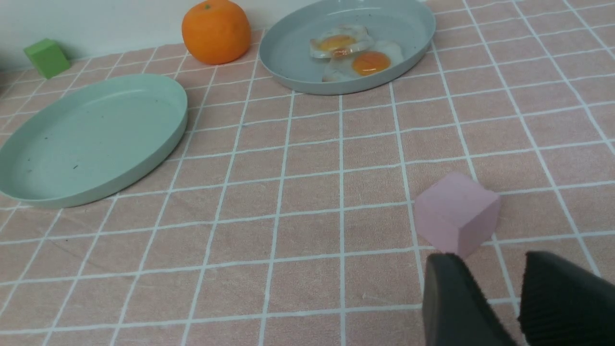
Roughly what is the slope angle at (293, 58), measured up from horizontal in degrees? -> approximately 0°
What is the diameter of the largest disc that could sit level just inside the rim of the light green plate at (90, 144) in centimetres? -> approximately 18.1 cm
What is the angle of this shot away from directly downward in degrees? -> approximately 48°
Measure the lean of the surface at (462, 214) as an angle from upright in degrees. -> approximately 89°
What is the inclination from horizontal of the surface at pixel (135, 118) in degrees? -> approximately 0°
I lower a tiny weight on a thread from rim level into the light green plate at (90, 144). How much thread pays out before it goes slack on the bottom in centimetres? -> approximately 1.5 cm
